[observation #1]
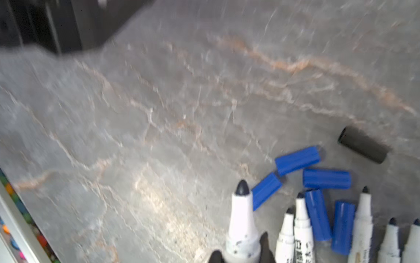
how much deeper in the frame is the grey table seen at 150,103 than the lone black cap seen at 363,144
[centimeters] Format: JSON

{"result_cm": 6.8}

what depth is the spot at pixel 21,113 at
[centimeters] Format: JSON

{"result_cm": 28.1}

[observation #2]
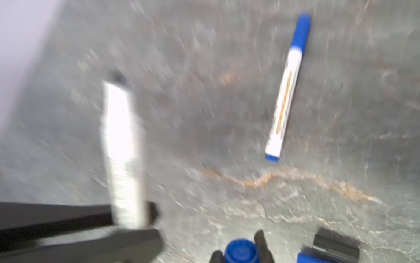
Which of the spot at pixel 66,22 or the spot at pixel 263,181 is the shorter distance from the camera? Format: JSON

{"result": "spot at pixel 263,181"}

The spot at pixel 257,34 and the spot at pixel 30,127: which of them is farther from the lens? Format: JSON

{"result": "spot at pixel 30,127"}

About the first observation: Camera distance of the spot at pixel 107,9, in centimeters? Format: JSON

{"result_cm": 12.0}

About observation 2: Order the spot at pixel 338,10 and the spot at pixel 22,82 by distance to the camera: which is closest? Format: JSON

{"result": "spot at pixel 338,10"}

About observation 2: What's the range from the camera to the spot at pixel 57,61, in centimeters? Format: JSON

{"result_cm": 47.1}

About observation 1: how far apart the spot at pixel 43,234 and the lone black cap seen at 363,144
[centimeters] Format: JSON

{"result_cm": 29.1}

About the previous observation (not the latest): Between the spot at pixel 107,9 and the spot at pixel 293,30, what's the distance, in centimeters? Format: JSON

{"result_cm": 15.9}

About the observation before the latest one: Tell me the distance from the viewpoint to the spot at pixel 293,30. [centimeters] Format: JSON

{"result_cm": 21.4}

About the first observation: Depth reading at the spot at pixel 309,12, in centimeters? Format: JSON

{"result_cm": 21.2}

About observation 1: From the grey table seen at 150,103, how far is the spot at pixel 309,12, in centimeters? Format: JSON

{"result_cm": 16.7}

